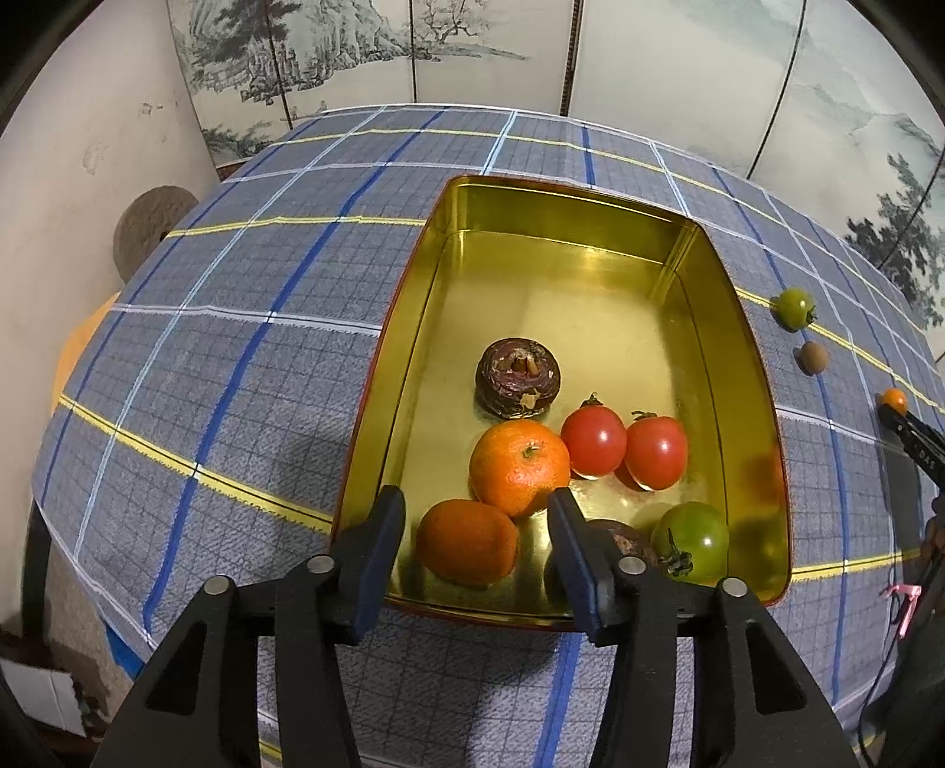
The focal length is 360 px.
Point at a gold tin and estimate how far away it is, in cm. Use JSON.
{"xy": [591, 207], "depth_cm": 20.8}
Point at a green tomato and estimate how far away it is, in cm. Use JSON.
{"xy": [694, 535], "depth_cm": 11.6}
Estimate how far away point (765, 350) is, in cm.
20.6
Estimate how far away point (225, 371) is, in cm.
18.7
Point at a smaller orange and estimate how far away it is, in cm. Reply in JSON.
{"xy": [467, 541], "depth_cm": 11.5}
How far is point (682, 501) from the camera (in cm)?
15.5
